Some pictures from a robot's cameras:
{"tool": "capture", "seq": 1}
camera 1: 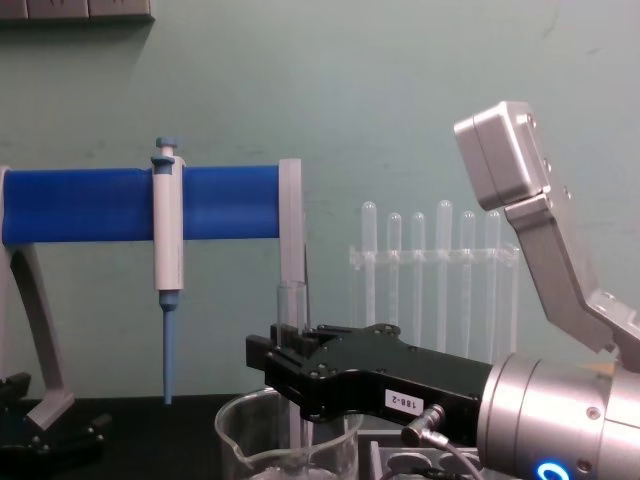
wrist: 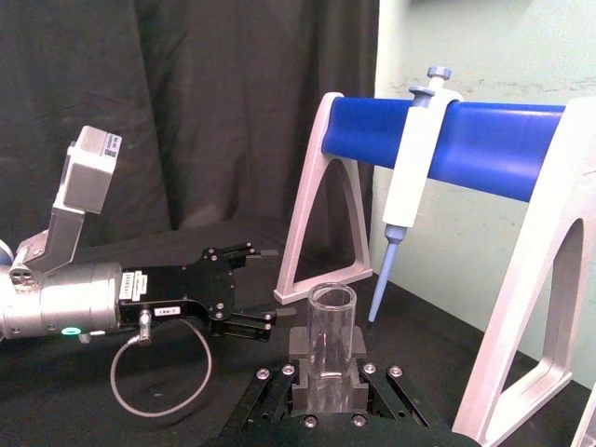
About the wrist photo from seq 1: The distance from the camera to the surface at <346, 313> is 13.6cm.
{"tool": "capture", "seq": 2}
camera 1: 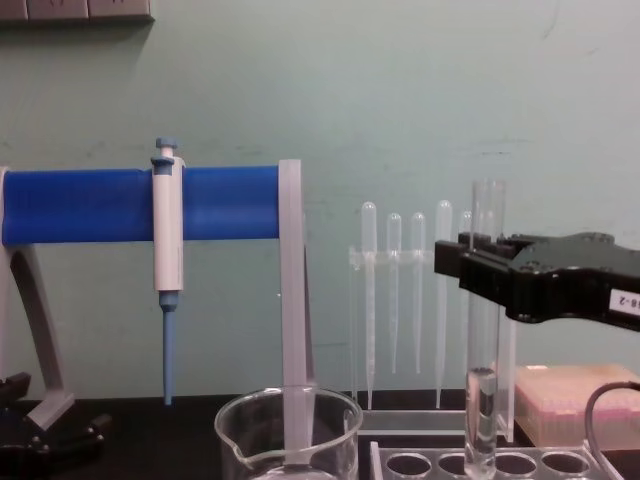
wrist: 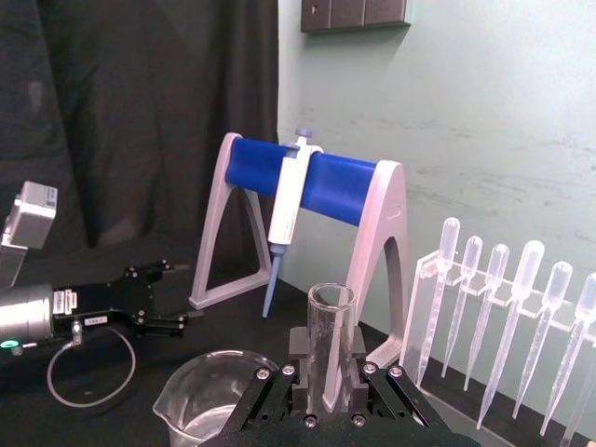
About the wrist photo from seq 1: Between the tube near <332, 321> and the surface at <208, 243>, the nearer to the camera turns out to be the tube near <332, 321>.
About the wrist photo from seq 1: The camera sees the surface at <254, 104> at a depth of 76.6cm.
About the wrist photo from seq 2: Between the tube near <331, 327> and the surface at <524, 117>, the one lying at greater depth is the surface at <524, 117>.
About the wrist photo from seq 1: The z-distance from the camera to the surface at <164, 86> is 66.9cm.
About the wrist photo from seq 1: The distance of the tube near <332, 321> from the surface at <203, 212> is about 69.8cm.
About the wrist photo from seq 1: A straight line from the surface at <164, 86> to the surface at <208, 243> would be 30.2cm long.
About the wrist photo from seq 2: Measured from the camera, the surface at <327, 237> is 100.1cm away.
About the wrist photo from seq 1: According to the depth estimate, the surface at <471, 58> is 68.4cm from the camera.
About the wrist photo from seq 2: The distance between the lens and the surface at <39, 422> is 38.6cm.
